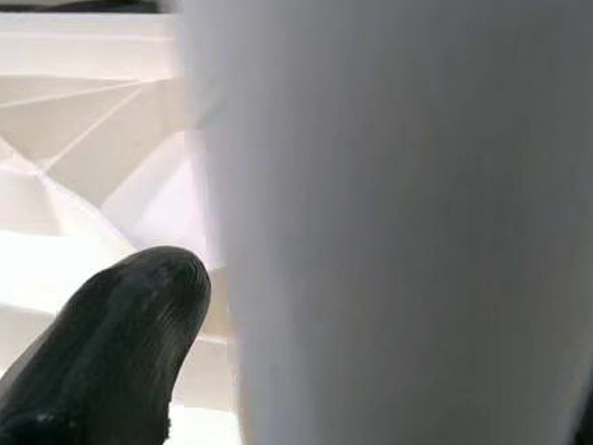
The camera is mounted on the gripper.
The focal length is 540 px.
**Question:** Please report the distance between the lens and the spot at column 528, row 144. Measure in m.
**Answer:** 0.052m

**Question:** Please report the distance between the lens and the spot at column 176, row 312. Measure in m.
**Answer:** 0.081m

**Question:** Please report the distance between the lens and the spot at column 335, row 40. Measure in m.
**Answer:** 0.052m

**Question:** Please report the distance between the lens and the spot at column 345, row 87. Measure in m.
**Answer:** 0.053m

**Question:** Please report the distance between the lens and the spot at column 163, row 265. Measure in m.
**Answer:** 0.084m

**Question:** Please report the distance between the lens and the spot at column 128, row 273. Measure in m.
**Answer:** 0.080m

